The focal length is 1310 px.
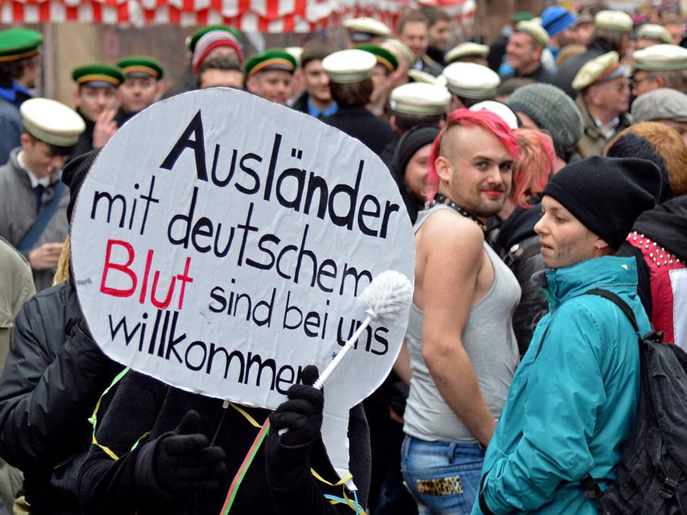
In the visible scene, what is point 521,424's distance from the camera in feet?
11.2

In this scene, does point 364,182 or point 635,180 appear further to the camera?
point 635,180

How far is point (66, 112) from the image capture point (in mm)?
6122

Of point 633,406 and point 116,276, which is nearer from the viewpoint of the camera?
point 116,276

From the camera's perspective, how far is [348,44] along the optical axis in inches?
457

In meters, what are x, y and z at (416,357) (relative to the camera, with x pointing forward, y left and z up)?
(4.38, -0.24, -0.34)

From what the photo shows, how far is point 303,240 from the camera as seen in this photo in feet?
9.28

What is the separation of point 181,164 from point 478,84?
4.86 m

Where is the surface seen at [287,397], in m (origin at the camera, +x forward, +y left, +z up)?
(2.72, 0.12, -0.29)

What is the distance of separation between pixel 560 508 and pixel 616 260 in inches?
26.3

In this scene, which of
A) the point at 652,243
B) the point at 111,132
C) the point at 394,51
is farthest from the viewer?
the point at 394,51

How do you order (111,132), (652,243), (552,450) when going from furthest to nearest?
(111,132) → (652,243) → (552,450)

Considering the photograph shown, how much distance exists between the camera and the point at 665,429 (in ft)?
10.9

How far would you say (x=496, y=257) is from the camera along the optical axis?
4350mm

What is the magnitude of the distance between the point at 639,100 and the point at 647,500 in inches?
156

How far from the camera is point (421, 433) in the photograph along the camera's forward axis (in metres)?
4.28

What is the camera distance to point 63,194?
6004mm

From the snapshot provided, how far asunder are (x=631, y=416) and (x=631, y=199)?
582 mm

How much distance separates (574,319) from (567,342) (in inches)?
2.5

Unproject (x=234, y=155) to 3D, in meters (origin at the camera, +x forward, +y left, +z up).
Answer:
(2.76, 0.23, 0.21)

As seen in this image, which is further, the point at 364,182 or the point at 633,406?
the point at 633,406

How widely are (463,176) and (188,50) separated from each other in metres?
6.85

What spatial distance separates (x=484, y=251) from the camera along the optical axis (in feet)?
14.0
